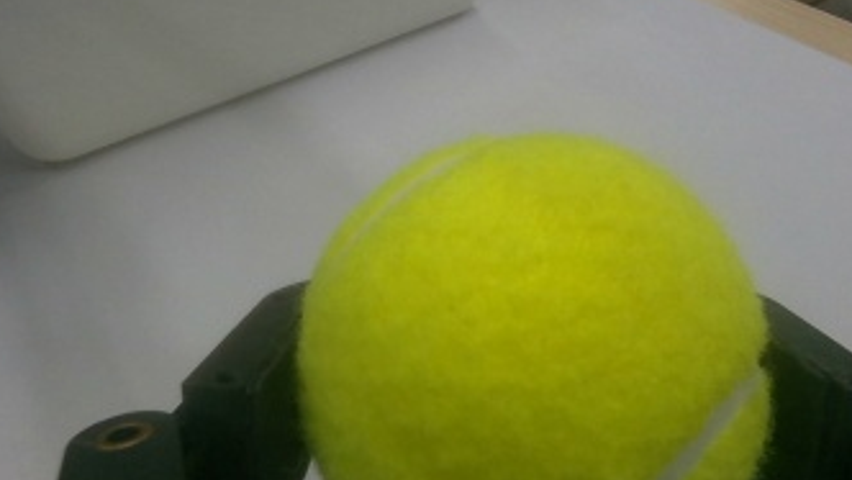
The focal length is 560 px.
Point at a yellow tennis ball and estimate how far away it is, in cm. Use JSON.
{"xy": [535, 386], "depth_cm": 6.6}
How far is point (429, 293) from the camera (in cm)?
7.0
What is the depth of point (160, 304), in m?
0.211
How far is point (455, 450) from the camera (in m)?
0.067
